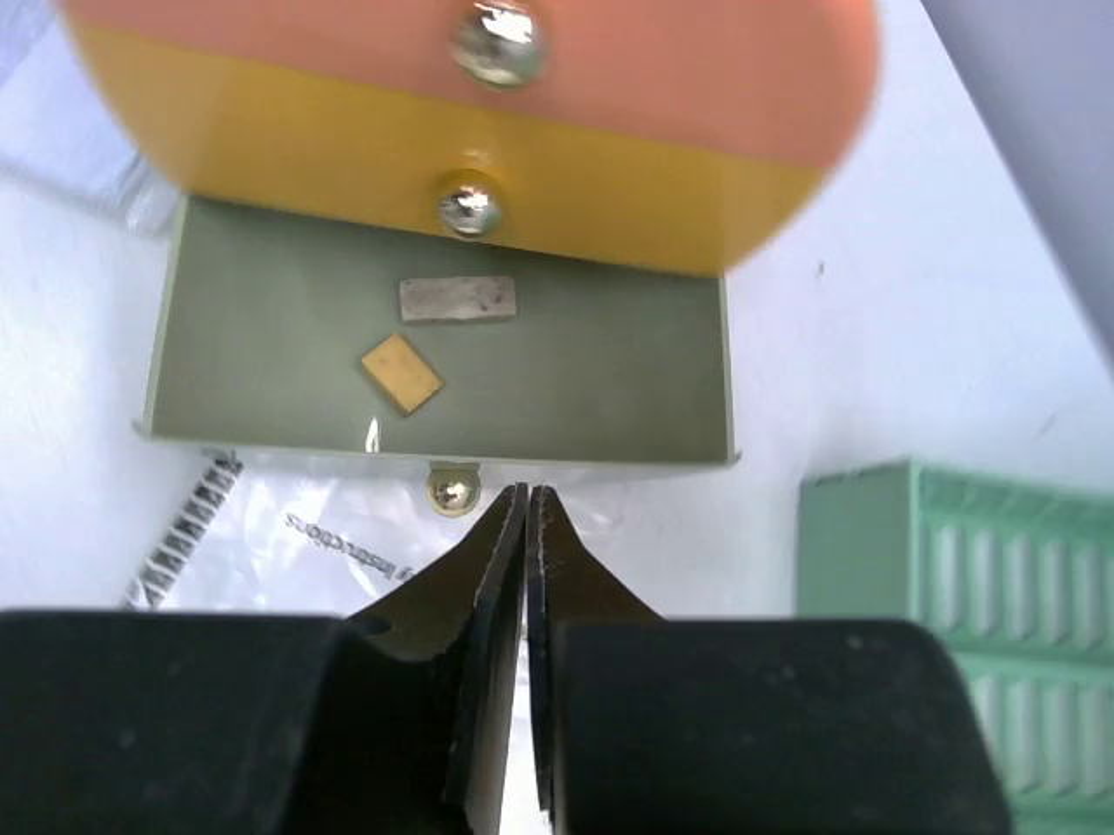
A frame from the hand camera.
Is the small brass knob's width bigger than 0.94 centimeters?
yep
